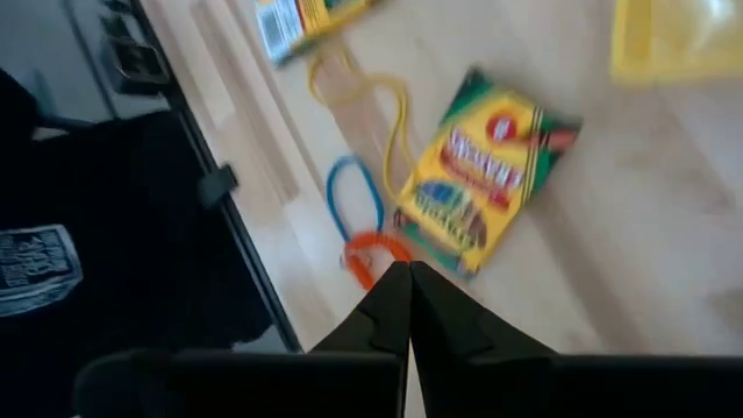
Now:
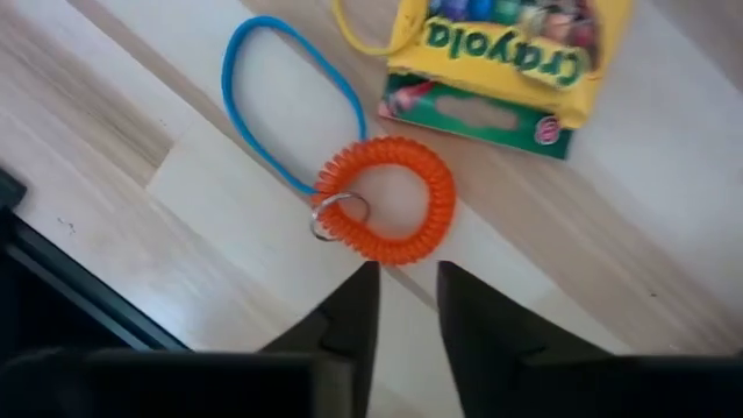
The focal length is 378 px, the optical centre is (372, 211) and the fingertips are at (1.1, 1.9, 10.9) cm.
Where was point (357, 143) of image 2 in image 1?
[373, 231]
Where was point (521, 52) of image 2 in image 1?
[450, 226]
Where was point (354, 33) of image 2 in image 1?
[389, 181]
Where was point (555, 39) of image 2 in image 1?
[464, 226]
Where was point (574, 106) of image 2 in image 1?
[470, 260]
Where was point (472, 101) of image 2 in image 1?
[431, 236]
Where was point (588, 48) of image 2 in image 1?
[478, 237]
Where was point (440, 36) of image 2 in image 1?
[419, 201]
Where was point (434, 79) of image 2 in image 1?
[414, 219]
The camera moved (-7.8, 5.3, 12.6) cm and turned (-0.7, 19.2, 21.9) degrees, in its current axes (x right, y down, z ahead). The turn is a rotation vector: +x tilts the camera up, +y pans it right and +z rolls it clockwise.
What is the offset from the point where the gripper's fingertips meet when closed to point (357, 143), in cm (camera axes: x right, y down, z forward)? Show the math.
Match in image 1: (373, 231)
Lens distortion: small
Corrected for the turn = (373, 231) rotated by (0.7, -19.2, -21.9) degrees = (252, 250)
Shift in y = 250 - 143 = 107 px
Pixels from centre = 250 - 211 = 39 px
Depth = (focal length * move down - pixels from centre * move ahead) / shift = (378 * 5.3 - 39 * 12.6) / 107 = (2003.4 - 491.4) / 107 = 1512 / 107 = 14.1 cm
Right of the camera = (x - centre x) * depth / focal length = (357 - 372) * 14.1 / 378 = -0.6 cm
Down from the camera = (y - centre y) * depth / focal length = (143 - 211) * 14.1 / 378 = -2.5 cm
From the fingertips = (right, down, depth) - fingertips = (-0.6, -2.5, 14.1) - (1.1, 1.9, 10.9) = (-1.7, -4.4, 3.2) cm
Between the fingers? no
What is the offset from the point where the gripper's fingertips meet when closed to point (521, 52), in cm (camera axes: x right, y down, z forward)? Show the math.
Match in image 1: (450, 226)
Lens distortion: small
Corrected for the turn = (450, 226) rotated by (0.7, -19.2, -21.9) degrees = (324, 215)
Shift in x = 324 - 521 = -197 px
Pixels from centre = 324 - 372 = -48 px
Depth = (focal length * move right - pixels from centre * move ahead) / shift = (378 * (-7.8) - (-48) * 12.6) / (-197) = (-2948.4 - (-604.8)) / (-197) = -2343.6 / (-197) = 11.9 cm
Right of the camera = (x - centre x) * depth / focal length = (521 - 372) * 11.9 / 378 = 4.7 cm
Down from the camera = (y - centre y) * depth / focal length = (52 - 211) * 11.9 / 378 = -5.0 cm
From the fingertips = (right, down, depth) - fingertips = (4.7, -5.0, 11.9) - (1.1, 1.9, 10.9) = (3.6, -6.9, 1.0) cm
Between the fingers? no
